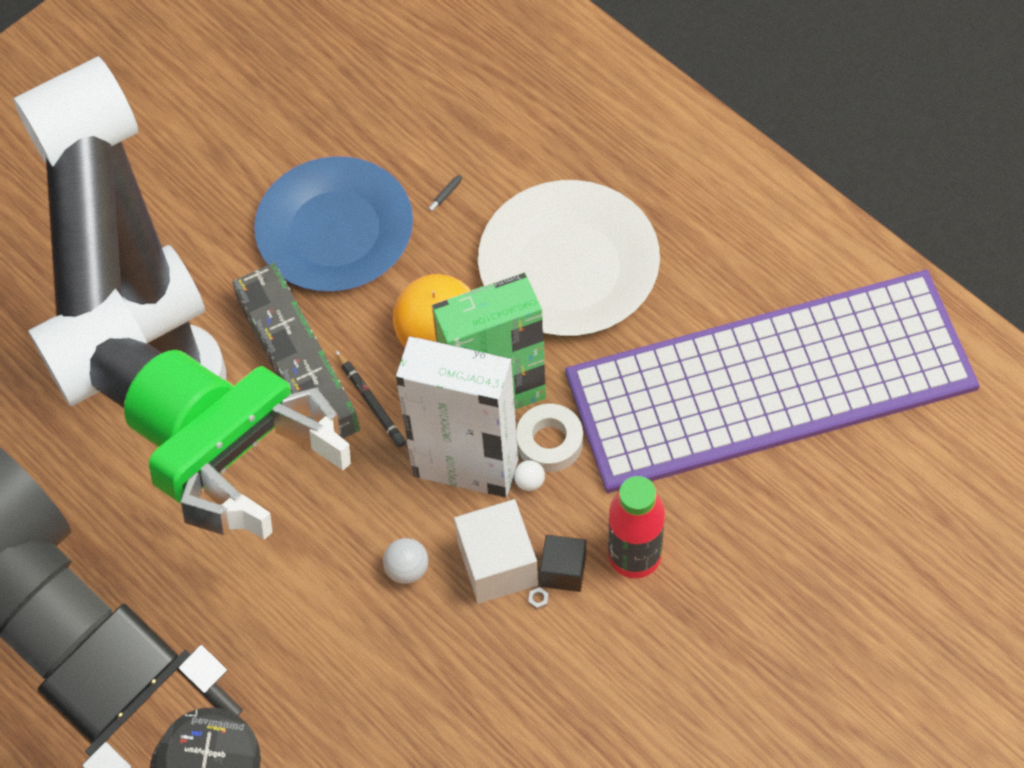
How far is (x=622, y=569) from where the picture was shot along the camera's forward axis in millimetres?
1849

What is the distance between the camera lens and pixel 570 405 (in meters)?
1.94

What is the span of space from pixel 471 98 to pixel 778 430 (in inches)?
18.83

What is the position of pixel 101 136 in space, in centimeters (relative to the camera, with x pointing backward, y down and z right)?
(-161.7, -19.1, -31.6)

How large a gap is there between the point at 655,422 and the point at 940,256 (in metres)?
0.97

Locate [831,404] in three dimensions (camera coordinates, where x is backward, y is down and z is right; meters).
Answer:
(-1.915, 0.019, 0.291)

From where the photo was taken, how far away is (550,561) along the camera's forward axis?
1.83m

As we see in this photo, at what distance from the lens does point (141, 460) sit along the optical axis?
1.93 m

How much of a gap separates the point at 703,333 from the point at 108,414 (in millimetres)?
559

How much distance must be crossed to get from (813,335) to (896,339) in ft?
0.25

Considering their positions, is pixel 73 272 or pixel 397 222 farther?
pixel 397 222

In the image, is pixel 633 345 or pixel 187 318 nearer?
pixel 187 318

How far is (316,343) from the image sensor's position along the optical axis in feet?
6.36

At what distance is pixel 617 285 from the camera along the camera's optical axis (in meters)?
2.00

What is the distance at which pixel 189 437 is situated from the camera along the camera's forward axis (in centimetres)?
153.6

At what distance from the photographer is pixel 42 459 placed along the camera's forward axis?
193.4 cm
